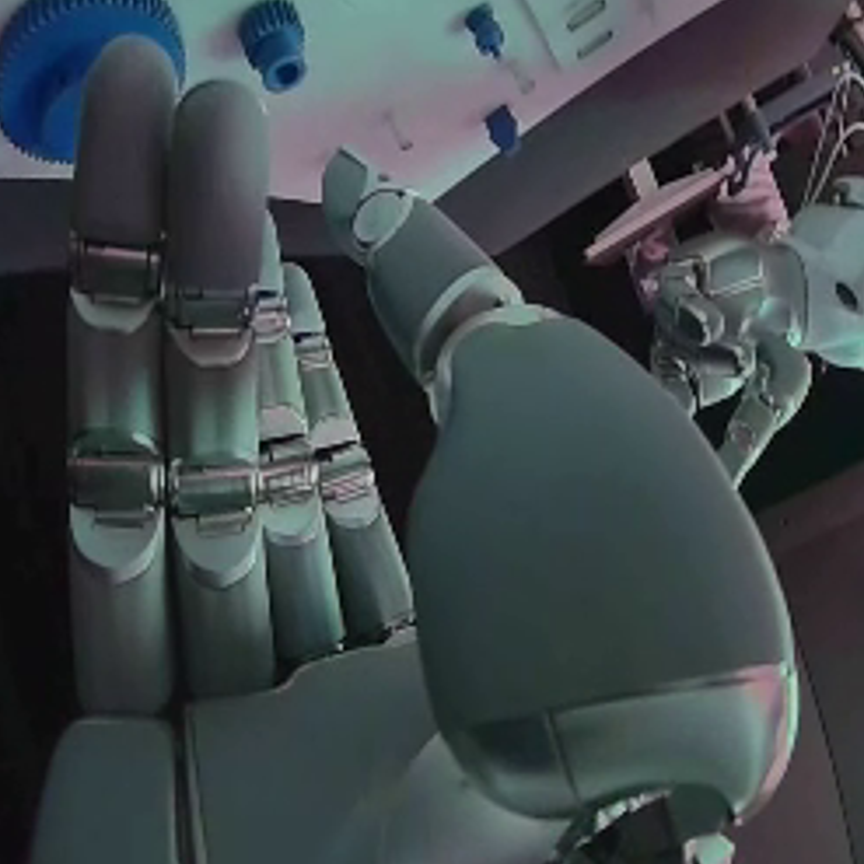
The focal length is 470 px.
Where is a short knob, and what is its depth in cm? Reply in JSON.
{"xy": [274, 43], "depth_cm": 14.1}
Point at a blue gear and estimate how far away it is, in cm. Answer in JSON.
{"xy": [82, 57], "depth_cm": 10.1}
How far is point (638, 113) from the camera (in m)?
0.44
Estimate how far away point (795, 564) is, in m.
1.93
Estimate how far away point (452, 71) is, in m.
0.24
